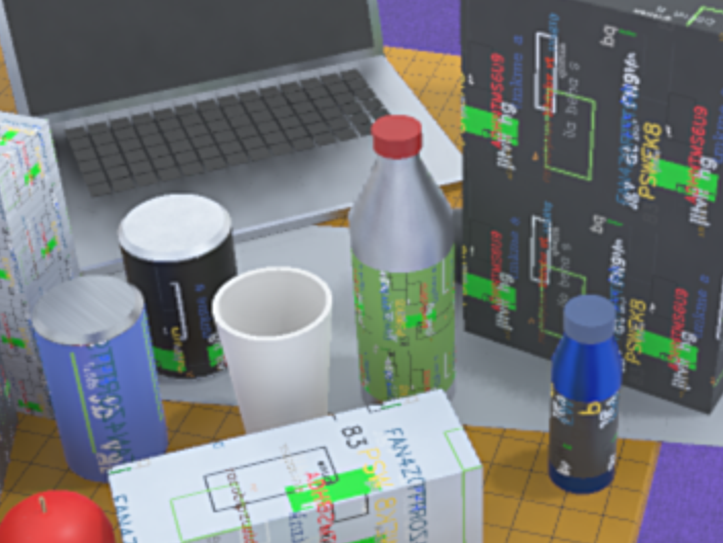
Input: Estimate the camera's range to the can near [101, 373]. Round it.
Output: The depth of the can near [101, 373] is 35in.
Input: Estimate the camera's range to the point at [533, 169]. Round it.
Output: The depth of the point at [533, 169] is 37in.
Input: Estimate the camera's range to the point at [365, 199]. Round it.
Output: The depth of the point at [365, 199] is 35in.
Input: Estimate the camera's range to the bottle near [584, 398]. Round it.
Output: The depth of the bottle near [584, 398] is 34in.
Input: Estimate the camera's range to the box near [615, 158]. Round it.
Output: The depth of the box near [615, 158] is 35in.
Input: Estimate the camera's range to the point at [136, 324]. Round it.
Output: The depth of the point at [136, 324] is 35in.
